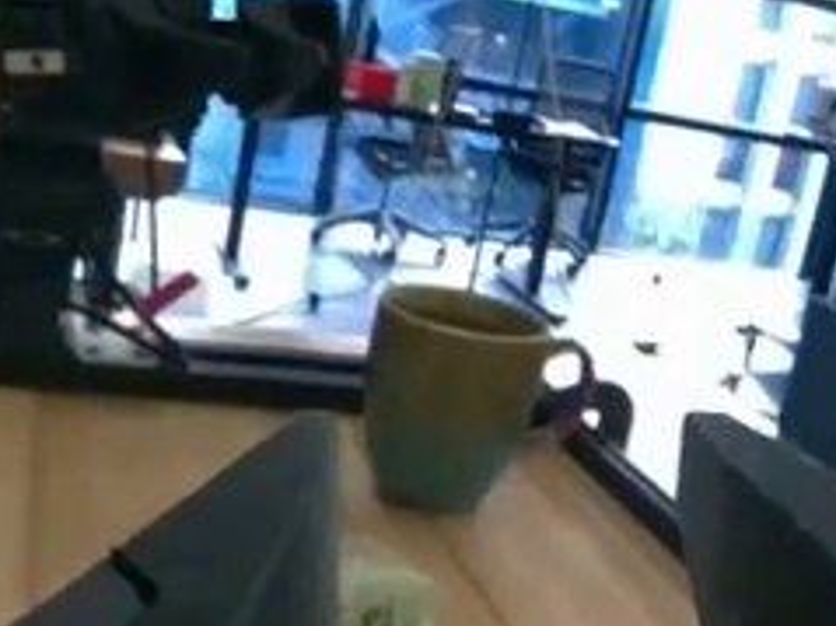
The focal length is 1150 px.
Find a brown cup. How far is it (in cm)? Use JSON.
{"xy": [459, 344], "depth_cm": 60.8}
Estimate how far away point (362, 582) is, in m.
0.41
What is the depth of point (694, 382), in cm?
412.1
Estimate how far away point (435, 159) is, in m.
4.63
